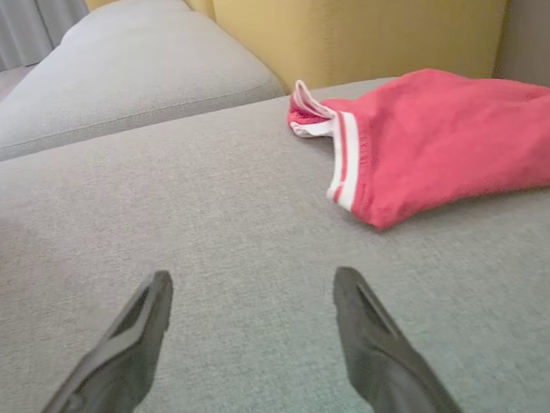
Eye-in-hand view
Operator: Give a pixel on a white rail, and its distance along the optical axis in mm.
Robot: No white rail in view.
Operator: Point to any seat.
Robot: [486, 305]
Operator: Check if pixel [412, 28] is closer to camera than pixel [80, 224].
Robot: No.
